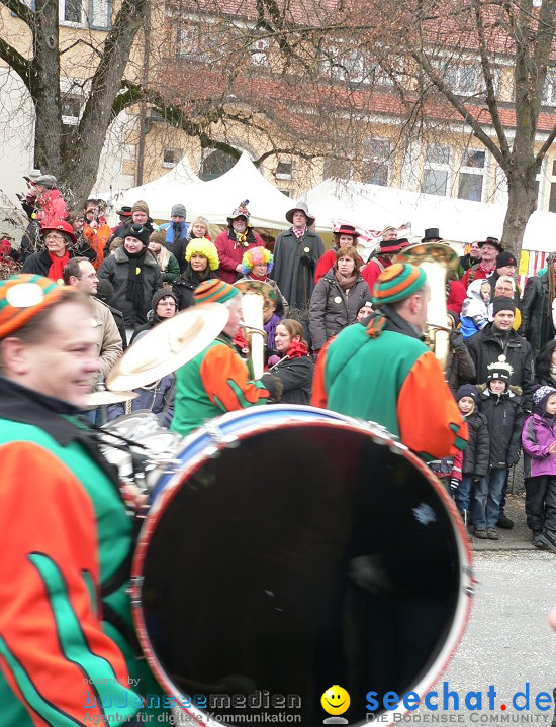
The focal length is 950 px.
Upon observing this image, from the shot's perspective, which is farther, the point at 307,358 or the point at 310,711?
the point at 307,358

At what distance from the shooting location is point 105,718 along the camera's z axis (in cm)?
210

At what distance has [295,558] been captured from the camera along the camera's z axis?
8.57ft

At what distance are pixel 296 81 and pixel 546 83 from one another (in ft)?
10.6

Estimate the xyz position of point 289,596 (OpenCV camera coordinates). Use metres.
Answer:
(0.03, 0.64, 2.61)

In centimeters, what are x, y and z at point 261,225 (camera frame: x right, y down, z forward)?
(-26, -215, 1480)

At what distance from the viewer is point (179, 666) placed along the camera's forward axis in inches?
99.1

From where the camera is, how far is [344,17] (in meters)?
11.1

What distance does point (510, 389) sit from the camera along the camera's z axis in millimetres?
8172

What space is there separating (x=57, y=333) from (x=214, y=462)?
546 millimetres

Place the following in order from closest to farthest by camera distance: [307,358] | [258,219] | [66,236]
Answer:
[307,358]
[66,236]
[258,219]

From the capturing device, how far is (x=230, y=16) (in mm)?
12594

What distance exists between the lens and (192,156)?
21438mm

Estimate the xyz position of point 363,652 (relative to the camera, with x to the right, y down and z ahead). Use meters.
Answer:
(0.24, 0.82, 2.69)

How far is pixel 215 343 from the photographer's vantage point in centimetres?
493

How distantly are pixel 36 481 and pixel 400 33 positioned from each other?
917 cm

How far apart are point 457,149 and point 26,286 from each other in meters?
12.3

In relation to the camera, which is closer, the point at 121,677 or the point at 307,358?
the point at 121,677

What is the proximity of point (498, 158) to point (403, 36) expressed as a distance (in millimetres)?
2084

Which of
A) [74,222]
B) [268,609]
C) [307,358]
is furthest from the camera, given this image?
[74,222]

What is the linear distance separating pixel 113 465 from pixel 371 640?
2.93 ft

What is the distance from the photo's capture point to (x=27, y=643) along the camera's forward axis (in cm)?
196

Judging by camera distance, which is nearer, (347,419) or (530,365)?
(347,419)
